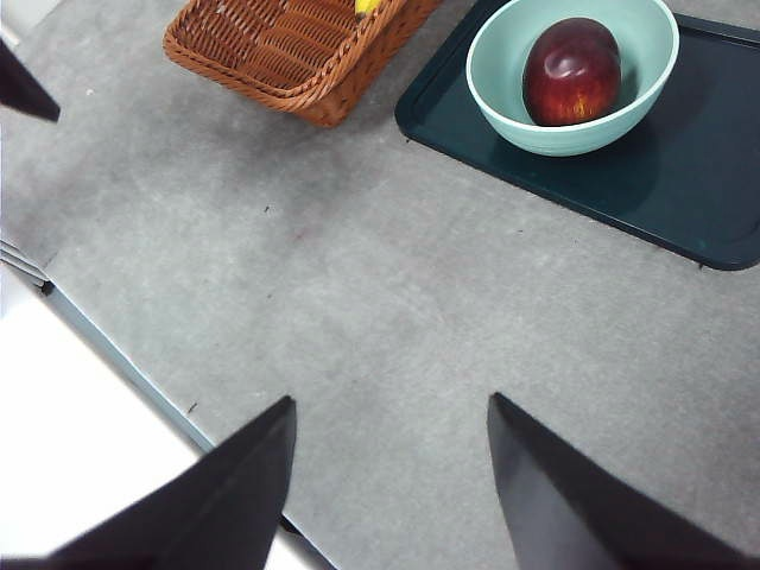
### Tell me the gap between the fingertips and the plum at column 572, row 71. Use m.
0.270 m.

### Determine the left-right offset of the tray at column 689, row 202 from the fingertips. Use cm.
Right: 17.5 cm.

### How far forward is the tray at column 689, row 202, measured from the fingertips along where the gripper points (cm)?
20.7 cm.

